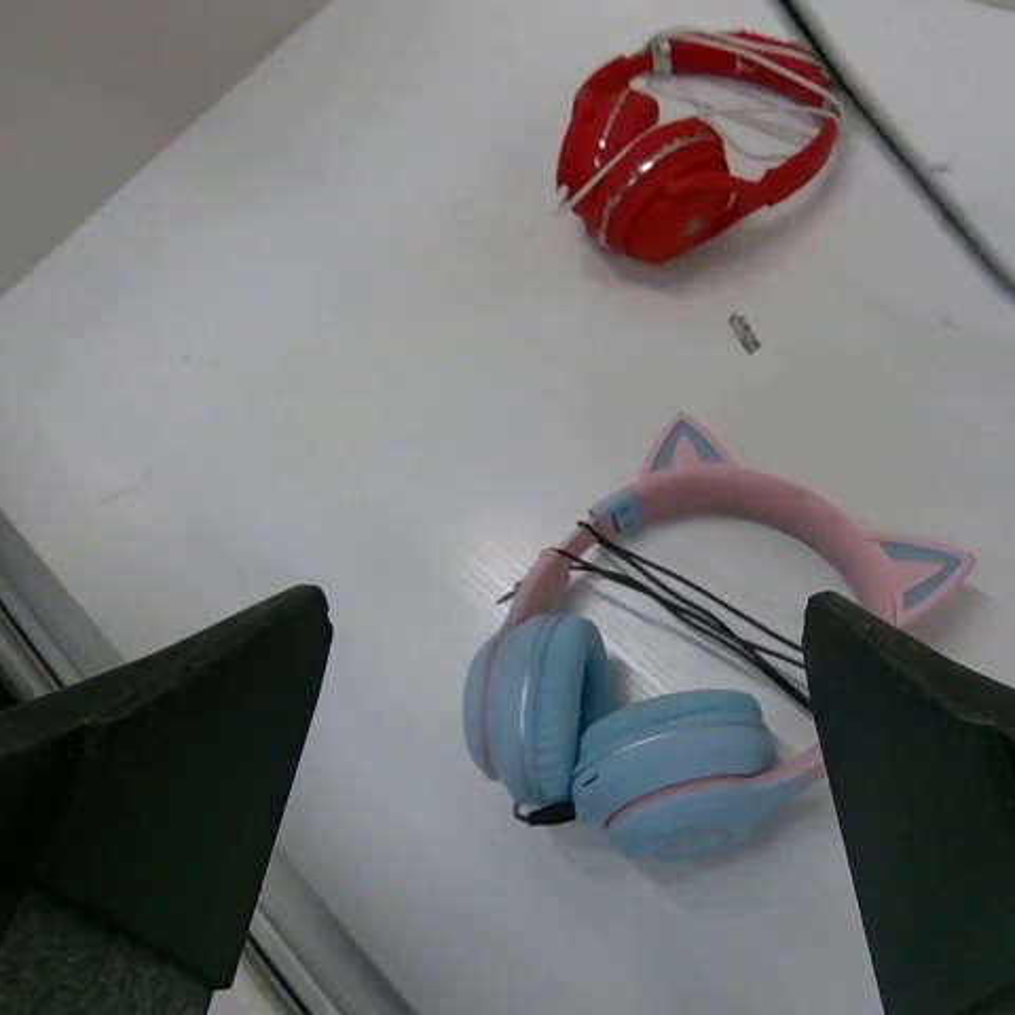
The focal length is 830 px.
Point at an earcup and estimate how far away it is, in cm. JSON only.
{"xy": [544, 692], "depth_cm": 35.0}
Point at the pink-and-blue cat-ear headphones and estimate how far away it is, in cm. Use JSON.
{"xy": [675, 772], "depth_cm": 32.4}
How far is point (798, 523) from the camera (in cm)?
41.9
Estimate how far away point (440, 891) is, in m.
0.398
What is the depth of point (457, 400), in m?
0.523
